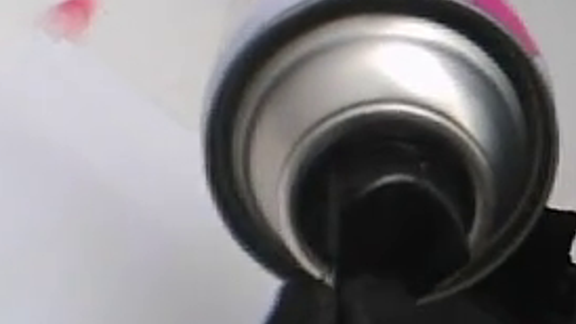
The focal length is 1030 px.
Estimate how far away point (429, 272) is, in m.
0.15
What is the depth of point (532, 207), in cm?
17.6
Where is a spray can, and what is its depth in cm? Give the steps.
Pixel: (377, 57)
Edge pixels: (221, 50), (556, 138)
Size in the image = √((556 - 221)² + (138 - 50)²) = 346 px
Actual size ≈ 5.8 cm
Distance from the camera = focal length · actual size / size in the image = 1030 · 5.8 / 346 = 17.3 cm
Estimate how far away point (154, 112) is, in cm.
37.8
